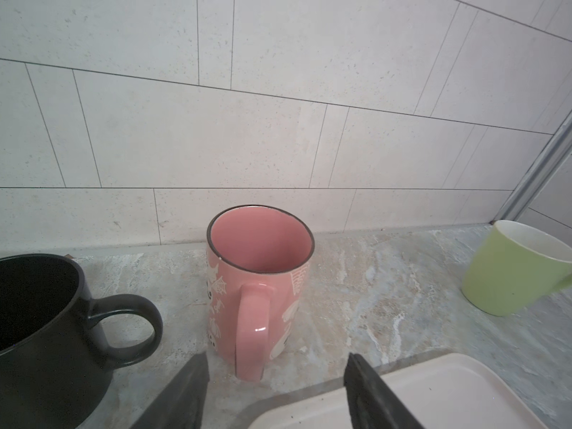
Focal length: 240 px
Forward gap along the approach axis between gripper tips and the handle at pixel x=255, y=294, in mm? 54 mm
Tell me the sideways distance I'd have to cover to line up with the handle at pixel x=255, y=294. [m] Left by 0.014 m
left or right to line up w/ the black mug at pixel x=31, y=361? Left
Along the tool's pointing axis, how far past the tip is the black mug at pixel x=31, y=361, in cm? 2.0 cm
